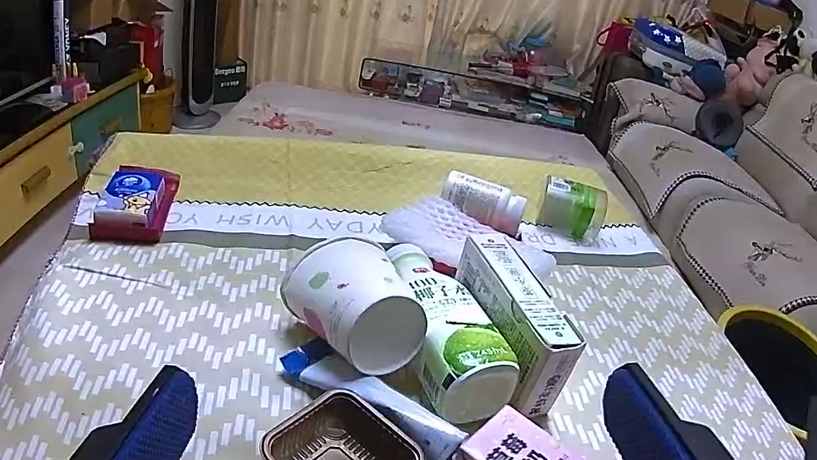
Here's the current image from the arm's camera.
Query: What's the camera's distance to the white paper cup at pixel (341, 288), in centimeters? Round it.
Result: 30 cm
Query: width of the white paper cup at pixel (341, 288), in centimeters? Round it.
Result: 6 cm
